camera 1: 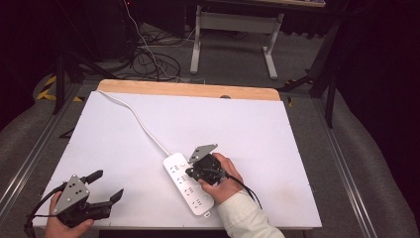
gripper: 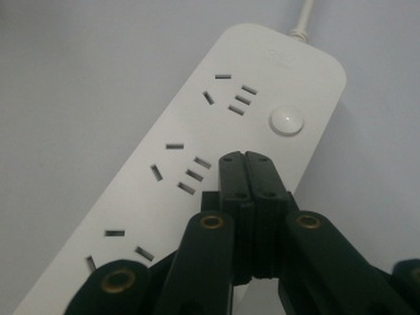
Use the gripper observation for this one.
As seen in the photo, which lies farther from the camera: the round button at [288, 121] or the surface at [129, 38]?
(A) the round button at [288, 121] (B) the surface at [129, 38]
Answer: (B)
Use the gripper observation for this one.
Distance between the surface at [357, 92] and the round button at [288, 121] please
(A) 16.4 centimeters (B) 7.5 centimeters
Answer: (B)
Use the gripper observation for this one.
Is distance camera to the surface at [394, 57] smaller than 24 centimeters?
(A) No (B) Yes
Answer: (B)
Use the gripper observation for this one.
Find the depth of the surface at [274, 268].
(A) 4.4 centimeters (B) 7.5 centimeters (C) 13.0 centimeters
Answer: (B)
